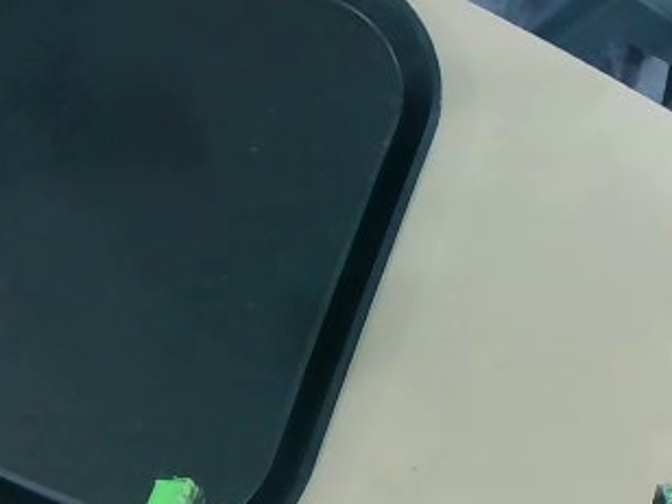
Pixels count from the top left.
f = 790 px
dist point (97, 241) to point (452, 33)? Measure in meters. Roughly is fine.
0.19

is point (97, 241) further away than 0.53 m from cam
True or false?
false

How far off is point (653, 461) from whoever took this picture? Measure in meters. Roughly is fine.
0.35

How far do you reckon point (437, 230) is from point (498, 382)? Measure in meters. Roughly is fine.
0.07

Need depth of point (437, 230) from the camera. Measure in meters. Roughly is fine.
0.34

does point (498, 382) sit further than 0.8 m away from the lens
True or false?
false

